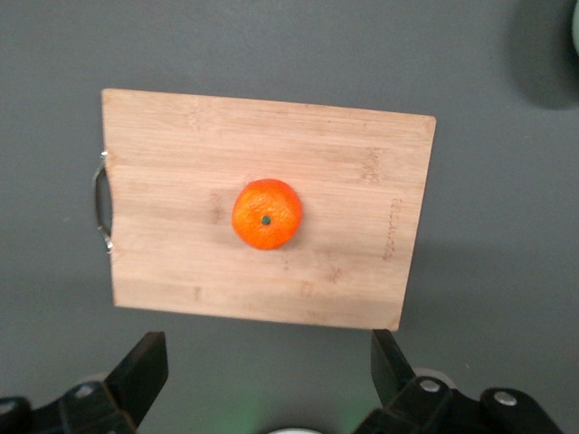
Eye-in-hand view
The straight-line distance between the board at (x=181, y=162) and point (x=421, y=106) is 25.0cm.
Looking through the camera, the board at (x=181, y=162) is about 35.8cm away.
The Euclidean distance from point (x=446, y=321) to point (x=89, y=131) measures 45.1cm.
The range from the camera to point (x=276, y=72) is 34.7cm.
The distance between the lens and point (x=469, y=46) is 33.7cm.
